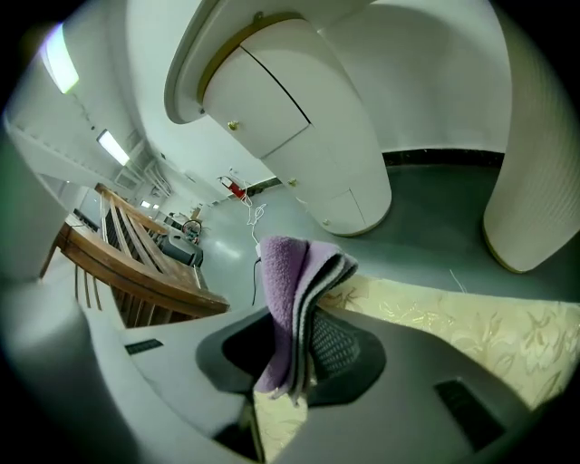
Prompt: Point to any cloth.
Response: x=285, y=282

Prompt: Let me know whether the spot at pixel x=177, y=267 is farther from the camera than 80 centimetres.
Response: yes

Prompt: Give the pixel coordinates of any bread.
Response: bread not found

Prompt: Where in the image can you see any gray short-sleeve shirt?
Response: not in frame

